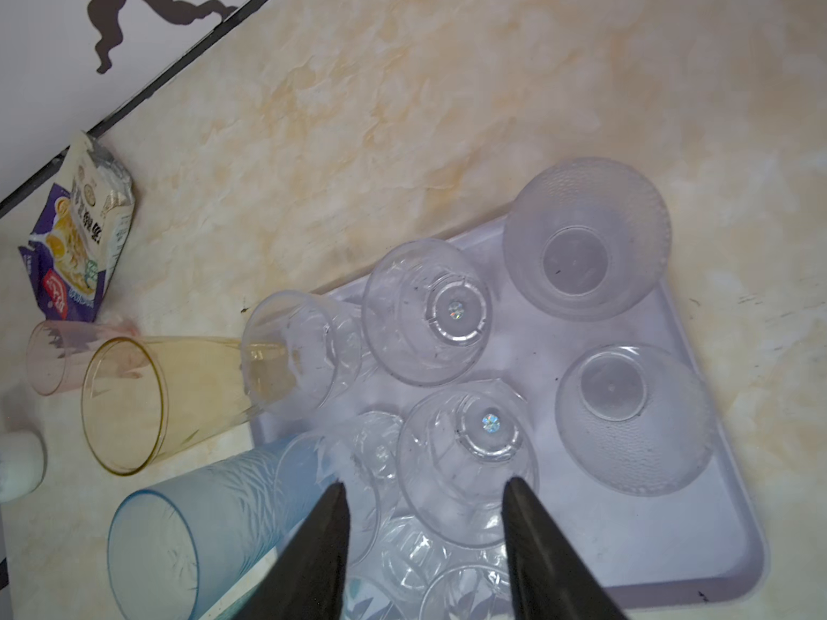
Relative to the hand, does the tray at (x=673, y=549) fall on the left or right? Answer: Right.
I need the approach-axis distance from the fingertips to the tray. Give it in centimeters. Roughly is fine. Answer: Roughly 8 cm.
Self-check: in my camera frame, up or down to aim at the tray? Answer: Down.
